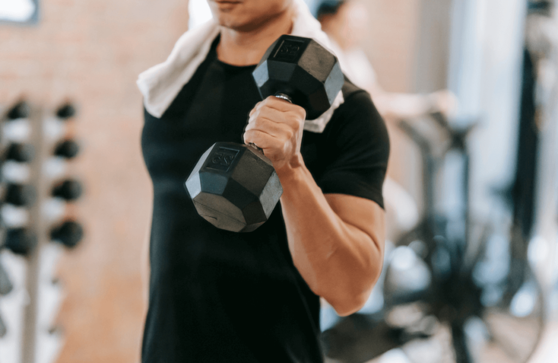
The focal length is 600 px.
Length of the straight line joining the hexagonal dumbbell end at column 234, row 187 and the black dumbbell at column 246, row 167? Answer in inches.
Around 1.4 in.

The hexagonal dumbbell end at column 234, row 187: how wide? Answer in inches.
Maybe 5.4 in.

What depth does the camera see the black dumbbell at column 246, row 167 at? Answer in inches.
Roughly 36.3 in.

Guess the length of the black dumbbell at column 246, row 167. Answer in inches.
Roughly 13.0 in at its longest.

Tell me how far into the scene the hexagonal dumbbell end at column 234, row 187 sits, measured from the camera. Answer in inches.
36.3 in.

